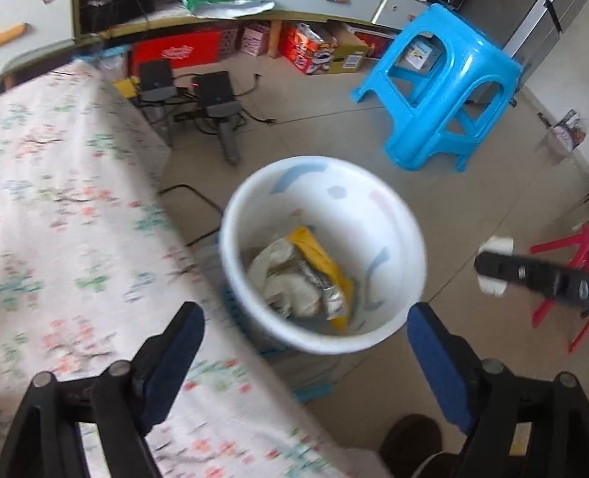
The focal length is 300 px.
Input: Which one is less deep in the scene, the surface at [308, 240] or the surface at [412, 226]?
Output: the surface at [412, 226]
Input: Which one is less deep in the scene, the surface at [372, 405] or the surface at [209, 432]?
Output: the surface at [209, 432]
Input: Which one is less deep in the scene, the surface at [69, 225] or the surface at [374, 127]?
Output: the surface at [69, 225]
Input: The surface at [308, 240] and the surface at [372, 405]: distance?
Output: 37.1 cm
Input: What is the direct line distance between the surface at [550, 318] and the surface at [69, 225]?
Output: 127.8 cm
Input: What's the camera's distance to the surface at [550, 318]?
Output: 75.8 cm
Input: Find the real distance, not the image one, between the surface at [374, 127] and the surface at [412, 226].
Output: 71.9 cm
